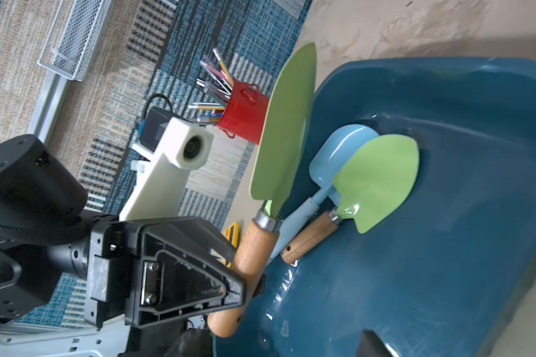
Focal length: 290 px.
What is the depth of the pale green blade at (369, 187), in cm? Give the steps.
Real size ≈ 10.5 cm
Edge pixels: (343, 218), (412, 139)
Apparent size = sqrt((412 - 343)^2 + (218 - 139)^2) = 105 px
Depth = focal length * real size / apparent size = 290 * 10.5 / 105 = 29.0 cm
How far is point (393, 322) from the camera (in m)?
0.242
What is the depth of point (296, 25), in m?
0.708
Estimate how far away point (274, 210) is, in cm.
19.4
